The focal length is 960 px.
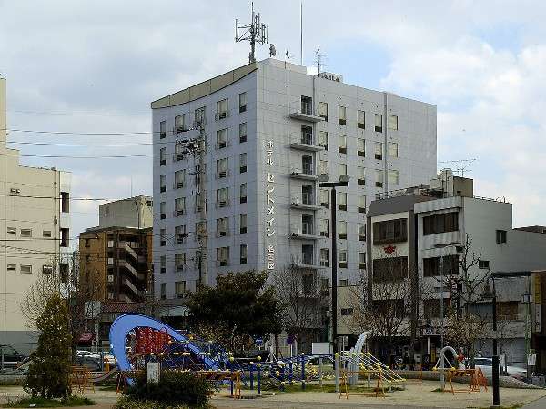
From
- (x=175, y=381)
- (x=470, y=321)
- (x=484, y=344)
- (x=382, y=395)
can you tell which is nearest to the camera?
(x=175, y=381)

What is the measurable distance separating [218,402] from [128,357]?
8.05 meters

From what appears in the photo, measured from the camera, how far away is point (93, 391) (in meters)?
41.4

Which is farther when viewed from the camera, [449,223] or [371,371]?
[449,223]

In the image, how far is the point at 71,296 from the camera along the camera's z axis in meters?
74.6

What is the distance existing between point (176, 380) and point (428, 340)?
54619mm

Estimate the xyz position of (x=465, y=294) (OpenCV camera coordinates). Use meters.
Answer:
(14.77, 6.95, 73.81)

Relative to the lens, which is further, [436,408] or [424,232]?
[424,232]

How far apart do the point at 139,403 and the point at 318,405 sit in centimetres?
776

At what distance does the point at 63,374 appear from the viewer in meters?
30.7

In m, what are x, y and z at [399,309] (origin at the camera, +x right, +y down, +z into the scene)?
(9.69, 8.03, 73.44)

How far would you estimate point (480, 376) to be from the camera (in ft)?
143

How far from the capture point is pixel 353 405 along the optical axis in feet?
102

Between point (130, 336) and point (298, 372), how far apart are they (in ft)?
26.2

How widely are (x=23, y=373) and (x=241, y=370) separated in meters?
14.4

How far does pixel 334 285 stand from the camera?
139 feet

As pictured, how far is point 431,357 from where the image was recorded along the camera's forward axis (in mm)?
77438

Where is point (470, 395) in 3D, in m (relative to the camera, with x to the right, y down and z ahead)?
(7.62, 7.38, 37.03)

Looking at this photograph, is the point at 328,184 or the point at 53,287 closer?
the point at 328,184

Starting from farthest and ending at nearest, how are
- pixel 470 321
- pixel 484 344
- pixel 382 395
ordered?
pixel 484 344, pixel 470 321, pixel 382 395

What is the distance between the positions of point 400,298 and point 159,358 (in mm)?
39915

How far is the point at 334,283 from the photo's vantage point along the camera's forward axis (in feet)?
138

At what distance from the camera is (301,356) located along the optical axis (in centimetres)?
4250
